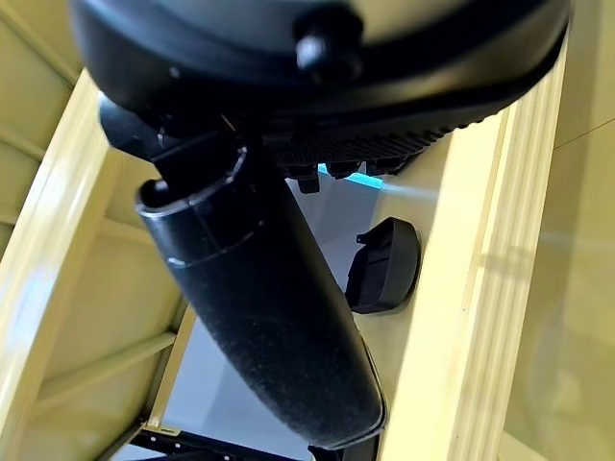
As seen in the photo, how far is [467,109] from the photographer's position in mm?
63

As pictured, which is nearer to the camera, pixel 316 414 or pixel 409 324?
pixel 316 414

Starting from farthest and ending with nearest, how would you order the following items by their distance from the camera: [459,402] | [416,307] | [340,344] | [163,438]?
[163,438] > [416,307] > [459,402] > [340,344]

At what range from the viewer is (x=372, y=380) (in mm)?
90

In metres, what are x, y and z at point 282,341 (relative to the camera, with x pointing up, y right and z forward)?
(-0.026, -0.006, 0.070)

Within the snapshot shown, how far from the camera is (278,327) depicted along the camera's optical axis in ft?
0.223

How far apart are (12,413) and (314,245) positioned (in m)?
0.337

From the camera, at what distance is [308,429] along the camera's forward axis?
0.085 meters

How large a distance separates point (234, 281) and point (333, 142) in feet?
0.133

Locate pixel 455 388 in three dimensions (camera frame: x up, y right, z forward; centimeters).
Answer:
(-13.8, 13.4, 25.9)

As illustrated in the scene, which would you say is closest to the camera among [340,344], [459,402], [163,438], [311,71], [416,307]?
[311,71]

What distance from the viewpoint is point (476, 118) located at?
67 millimetres

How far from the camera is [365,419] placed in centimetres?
8.9

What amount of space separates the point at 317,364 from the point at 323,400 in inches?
0.55

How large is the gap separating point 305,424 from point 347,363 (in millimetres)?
23

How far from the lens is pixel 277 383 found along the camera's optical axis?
0.246ft

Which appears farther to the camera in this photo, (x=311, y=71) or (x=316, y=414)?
(x=316, y=414)

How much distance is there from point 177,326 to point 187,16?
75.0cm

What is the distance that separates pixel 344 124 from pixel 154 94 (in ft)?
0.120

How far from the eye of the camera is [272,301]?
65 millimetres

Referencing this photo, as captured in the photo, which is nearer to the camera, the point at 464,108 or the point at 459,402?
the point at 464,108

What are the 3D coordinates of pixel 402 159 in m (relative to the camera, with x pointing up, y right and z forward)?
(0.024, 0.031, 0.092)

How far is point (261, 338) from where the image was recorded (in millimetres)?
69
